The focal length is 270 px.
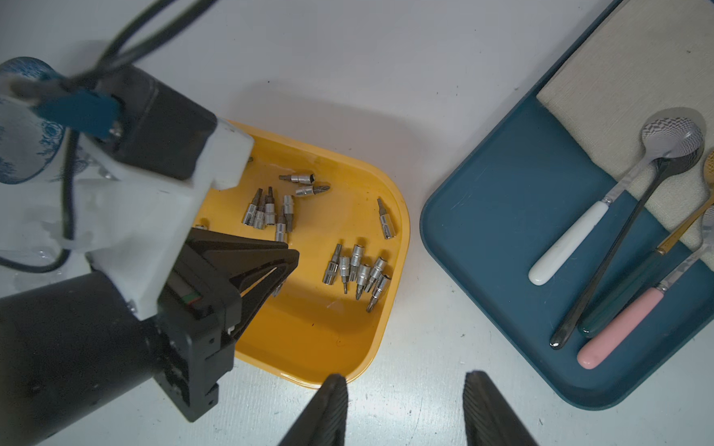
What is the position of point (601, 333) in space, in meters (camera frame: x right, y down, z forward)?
(0.205, 0.086, 0.211)

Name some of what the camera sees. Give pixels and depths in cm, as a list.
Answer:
- blue tray (505,209): 23.9 cm
- cream cloth (652,58): 20.4 cm

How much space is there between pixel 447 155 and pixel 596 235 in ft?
0.472

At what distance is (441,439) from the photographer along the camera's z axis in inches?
9.68

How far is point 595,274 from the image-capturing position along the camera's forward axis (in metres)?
0.217

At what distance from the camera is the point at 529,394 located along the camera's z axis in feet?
0.757

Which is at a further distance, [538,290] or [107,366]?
[538,290]

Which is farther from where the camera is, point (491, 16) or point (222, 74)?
point (222, 74)

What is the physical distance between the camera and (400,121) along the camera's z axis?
266 mm

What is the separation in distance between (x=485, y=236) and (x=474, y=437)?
19.2 cm

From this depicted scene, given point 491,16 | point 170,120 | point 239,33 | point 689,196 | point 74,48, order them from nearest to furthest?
point 170,120 → point 689,196 → point 491,16 → point 239,33 → point 74,48

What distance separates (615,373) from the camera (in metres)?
0.214

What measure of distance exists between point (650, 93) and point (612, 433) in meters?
0.270

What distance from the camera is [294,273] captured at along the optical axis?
0.915 feet

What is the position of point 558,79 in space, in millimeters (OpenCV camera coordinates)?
(167, -111, 212)

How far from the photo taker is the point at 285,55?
29.7 centimetres

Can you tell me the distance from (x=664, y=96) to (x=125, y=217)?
372 mm

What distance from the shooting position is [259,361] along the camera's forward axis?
0.230m
